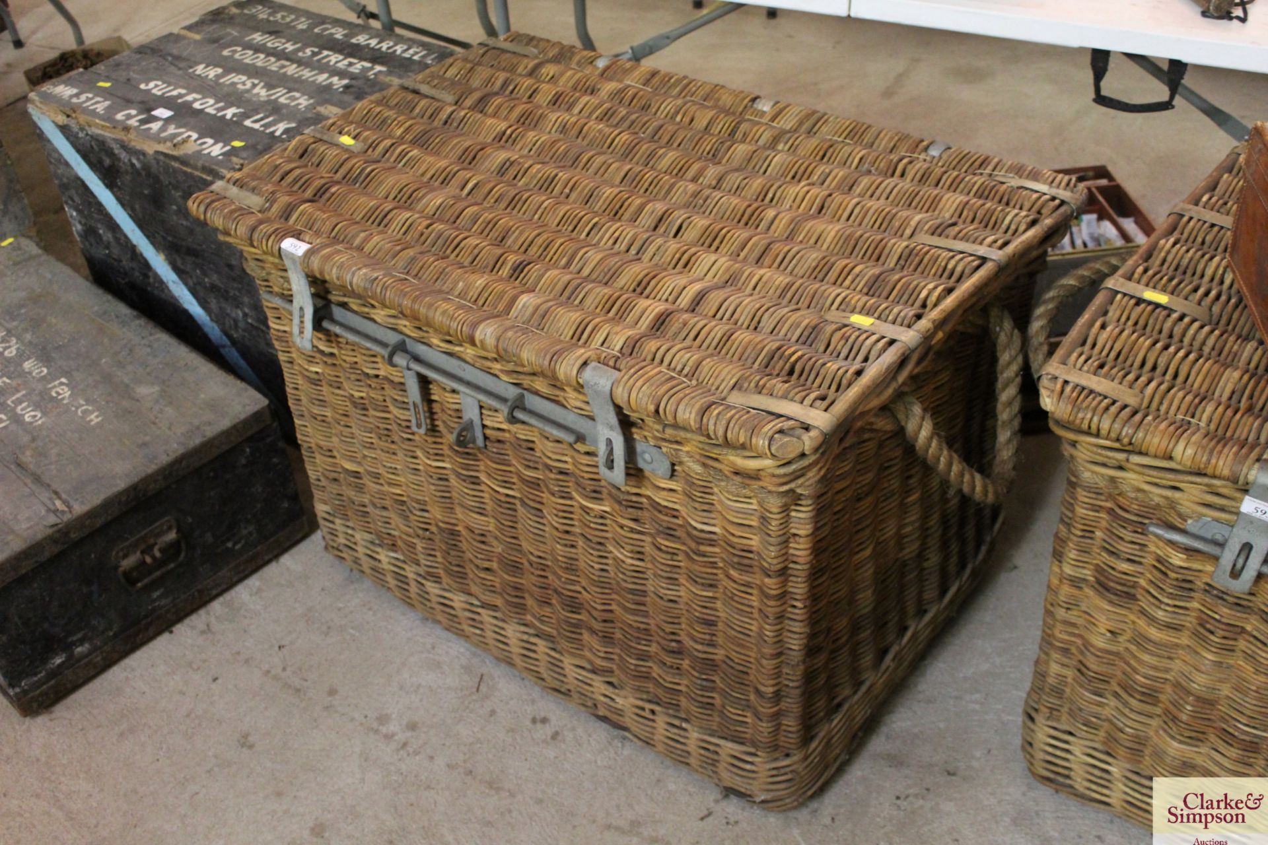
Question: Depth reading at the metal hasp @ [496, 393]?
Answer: I'd estimate 7.8 ft.

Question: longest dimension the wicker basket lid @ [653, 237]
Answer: Maybe 3.6 ft.

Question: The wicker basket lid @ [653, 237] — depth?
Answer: Roughly 7.9 ft.

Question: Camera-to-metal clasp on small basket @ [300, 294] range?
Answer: It's 8.2 ft away.

